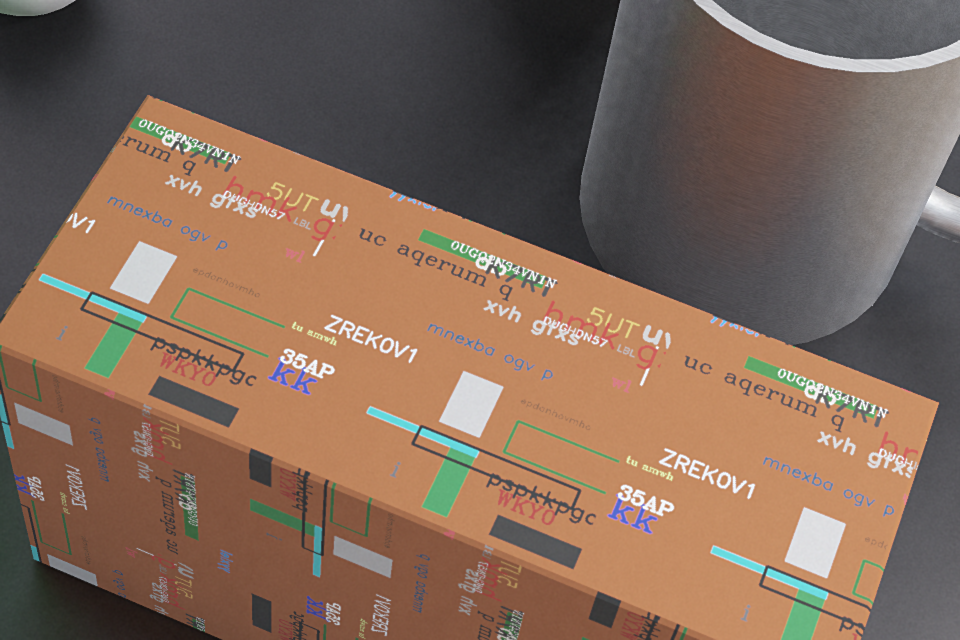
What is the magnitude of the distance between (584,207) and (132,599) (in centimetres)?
14.1

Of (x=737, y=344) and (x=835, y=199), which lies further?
(x=835, y=199)

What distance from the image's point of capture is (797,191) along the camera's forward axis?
41.0 cm

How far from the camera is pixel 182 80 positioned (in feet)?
1.603

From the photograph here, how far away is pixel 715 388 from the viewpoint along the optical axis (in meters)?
0.352

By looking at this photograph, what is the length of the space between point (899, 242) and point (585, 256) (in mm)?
73

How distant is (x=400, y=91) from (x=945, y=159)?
0.450ft

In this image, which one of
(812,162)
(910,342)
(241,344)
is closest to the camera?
(241,344)

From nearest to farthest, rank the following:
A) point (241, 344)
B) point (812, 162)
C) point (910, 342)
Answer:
1. point (241, 344)
2. point (812, 162)
3. point (910, 342)

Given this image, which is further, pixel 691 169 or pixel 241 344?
pixel 691 169

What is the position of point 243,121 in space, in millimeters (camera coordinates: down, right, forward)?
(-48, -57, 484)

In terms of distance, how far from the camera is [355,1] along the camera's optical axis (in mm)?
507

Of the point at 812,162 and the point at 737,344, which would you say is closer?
the point at 737,344

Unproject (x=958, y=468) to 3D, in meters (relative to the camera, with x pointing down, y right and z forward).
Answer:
(0.033, 0.108, 0.450)

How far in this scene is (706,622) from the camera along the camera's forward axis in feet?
1.076

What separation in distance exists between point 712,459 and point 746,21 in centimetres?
16.7

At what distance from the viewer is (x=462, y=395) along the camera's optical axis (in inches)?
13.65

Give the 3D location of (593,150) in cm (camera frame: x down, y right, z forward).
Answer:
(-3.9, 2.6, 46.0)

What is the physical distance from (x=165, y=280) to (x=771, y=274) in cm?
14.5

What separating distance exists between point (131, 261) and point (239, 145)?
3.2 centimetres

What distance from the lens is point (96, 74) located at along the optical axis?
1.599 ft

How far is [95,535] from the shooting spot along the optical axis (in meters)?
0.394

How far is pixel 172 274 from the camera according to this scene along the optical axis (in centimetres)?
35.5
